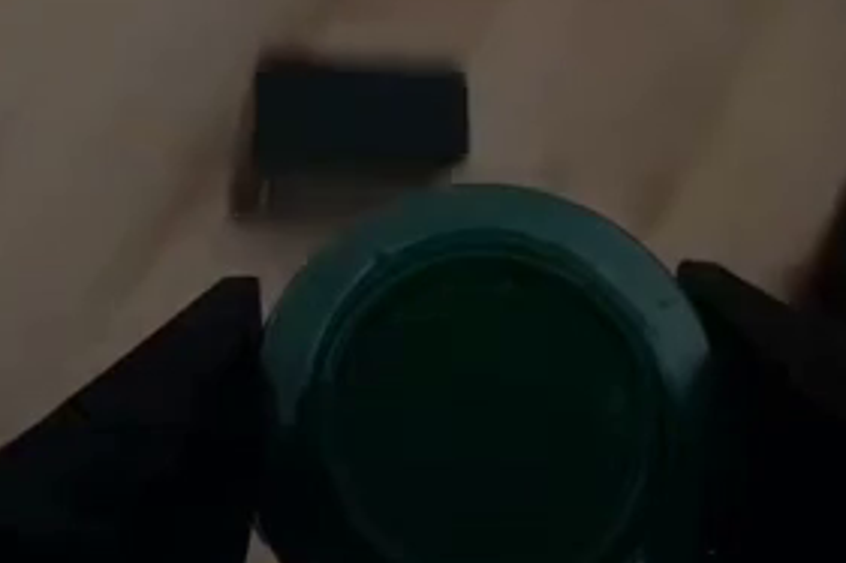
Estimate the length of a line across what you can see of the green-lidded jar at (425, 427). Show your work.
Actual size ≈ 3.8 cm
Edge pixels: (277, 425), (698, 433)
Size in the image = sqrt((698 - 277)^2 + (433 - 425)^2) = 421 px
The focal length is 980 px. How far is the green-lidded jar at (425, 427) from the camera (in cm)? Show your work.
Depth = focal length * actual size / size in the image = 980 * 3.8 / 421 = 8.8 cm
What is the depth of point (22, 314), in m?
0.303
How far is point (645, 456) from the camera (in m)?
0.086
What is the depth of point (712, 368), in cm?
8.5
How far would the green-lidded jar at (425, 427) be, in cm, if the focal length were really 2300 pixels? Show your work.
Depth = focal length * actual size / size in the image = 2300 * 3.8 / 421 = 20.8 cm
